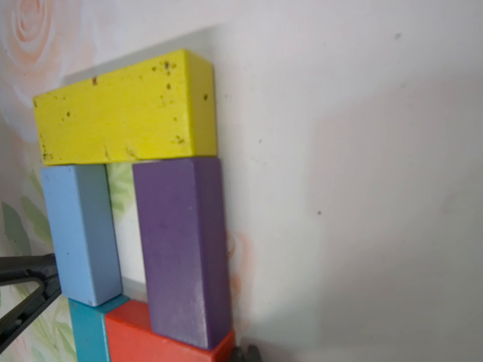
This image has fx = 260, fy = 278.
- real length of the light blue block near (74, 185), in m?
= 0.061
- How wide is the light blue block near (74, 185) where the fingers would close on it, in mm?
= 33
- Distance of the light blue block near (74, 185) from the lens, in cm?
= 11.2
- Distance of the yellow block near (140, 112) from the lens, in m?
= 0.086
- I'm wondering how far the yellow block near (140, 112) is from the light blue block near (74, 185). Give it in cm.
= 5.1
